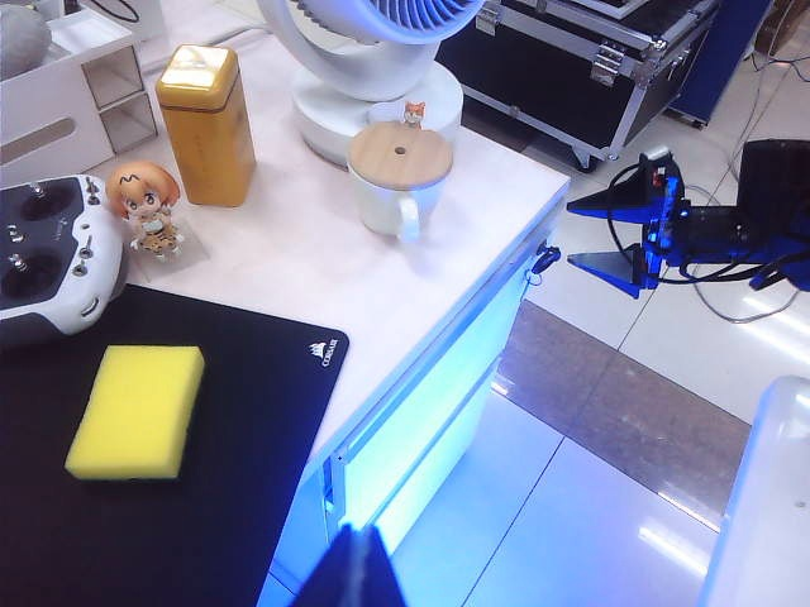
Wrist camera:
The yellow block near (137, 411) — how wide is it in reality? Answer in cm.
Approximately 7.3 cm
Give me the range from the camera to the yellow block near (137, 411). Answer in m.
Approximately 0.415 m
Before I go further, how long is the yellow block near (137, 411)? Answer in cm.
Approximately 10.3 cm
